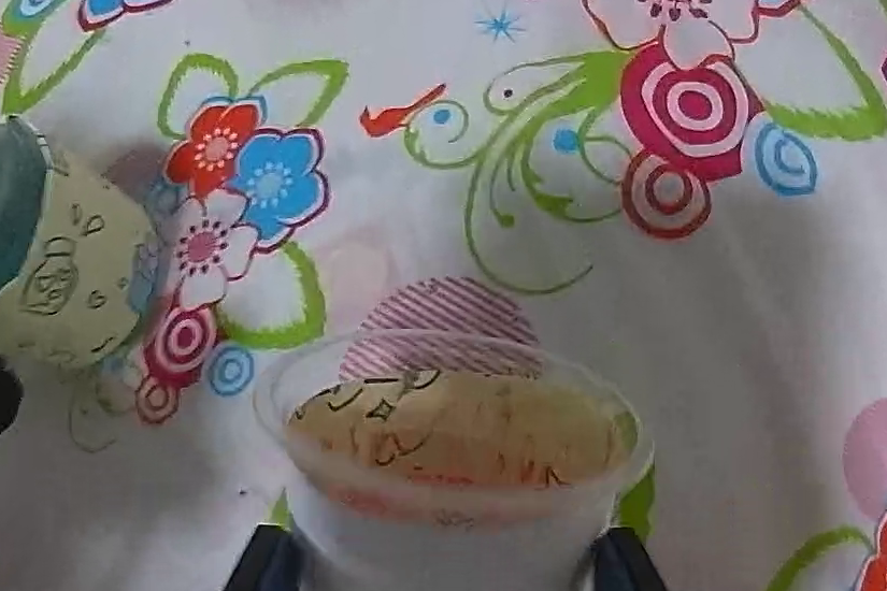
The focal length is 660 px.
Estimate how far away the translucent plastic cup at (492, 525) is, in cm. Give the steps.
Real size ≈ 5.4 cm
Edges: (310, 560), (614, 503)
Size in the image = sqrt((614 - 310)^2 + (560 - 503)^2) = 309 px
Distance = focal length * real size / size in the image = 660 * 5.4 / 309 = 11.5 cm
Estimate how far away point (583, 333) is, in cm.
18.8
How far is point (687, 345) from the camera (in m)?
0.183
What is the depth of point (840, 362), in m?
0.176
